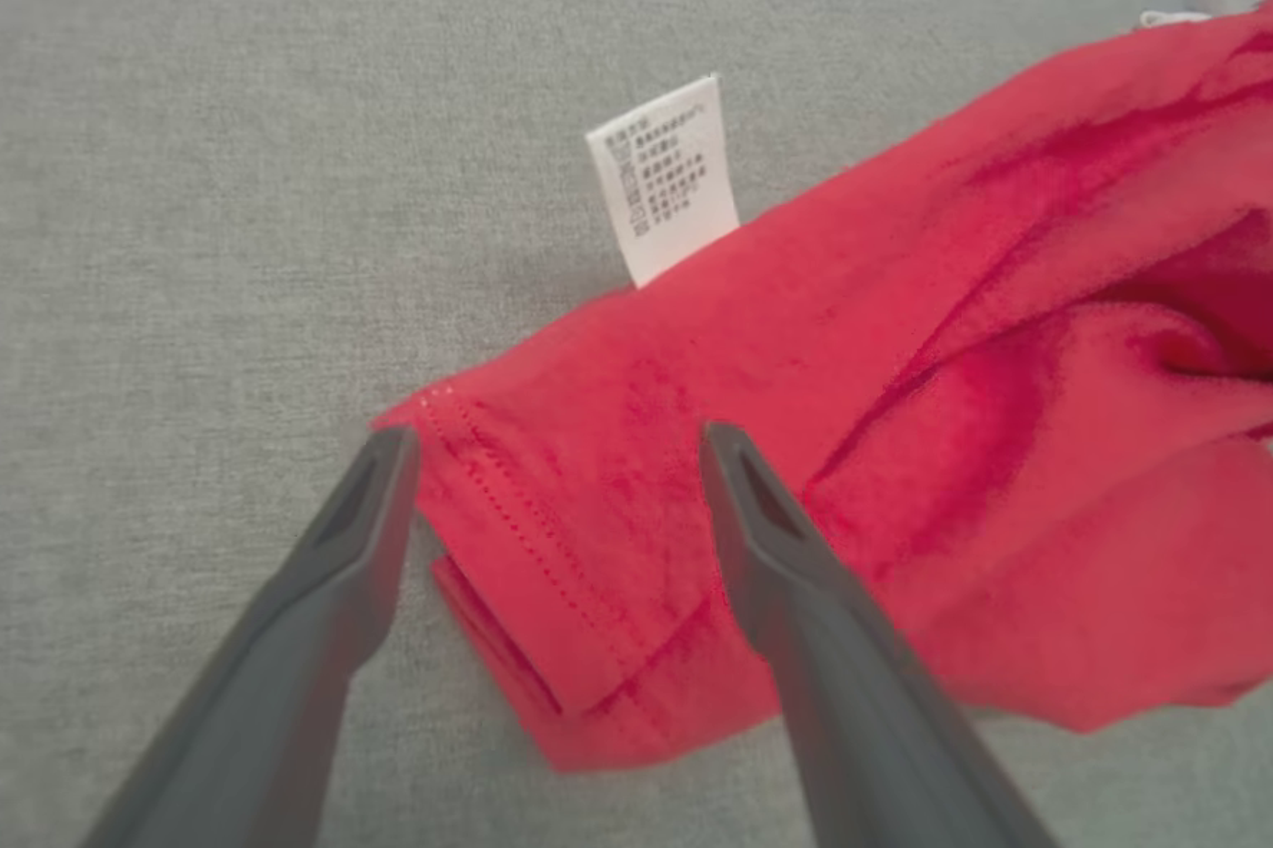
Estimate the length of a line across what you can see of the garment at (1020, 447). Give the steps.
Physical size ≈ 12.3 cm
Opposite edges: (868, 160), (1157, 706)
Size in the image = √((1157 - 868)² + (706 - 160)²) = 618 px
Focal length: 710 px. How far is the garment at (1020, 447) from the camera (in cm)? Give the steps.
Depth = focal length · physical size / size in the image = 710 · 12.3 / 618 = 14.1 cm
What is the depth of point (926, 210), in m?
0.15
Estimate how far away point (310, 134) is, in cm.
17.3
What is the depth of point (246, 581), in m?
0.13
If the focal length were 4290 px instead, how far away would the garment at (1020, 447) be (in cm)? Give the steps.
Depth = focal length · physical size / size in the image = 4290 · 12.3 / 618 = 85.4 cm
